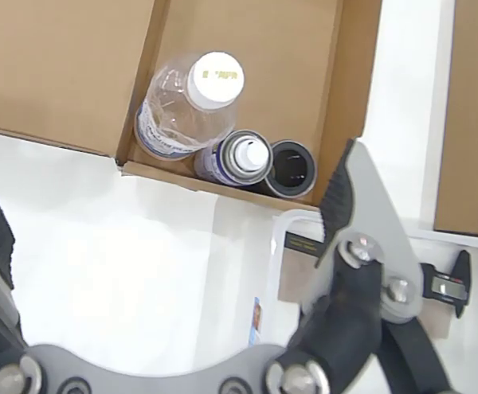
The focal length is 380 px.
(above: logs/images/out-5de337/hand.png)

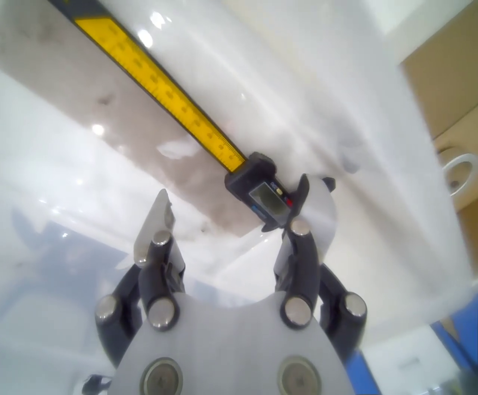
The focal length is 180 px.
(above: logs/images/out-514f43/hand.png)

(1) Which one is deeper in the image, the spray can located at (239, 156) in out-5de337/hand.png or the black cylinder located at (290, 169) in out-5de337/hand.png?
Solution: The black cylinder.
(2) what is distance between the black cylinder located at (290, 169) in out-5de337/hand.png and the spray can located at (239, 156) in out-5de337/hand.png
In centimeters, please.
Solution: 6.5 cm.
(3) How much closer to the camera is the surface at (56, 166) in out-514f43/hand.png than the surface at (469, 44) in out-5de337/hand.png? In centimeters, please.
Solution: 33.5 cm.
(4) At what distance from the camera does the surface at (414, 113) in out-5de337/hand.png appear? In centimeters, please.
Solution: 47.6 cm.
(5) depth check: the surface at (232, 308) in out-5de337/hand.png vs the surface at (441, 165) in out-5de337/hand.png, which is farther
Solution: The surface at (441, 165) in out-5de337/hand.png.
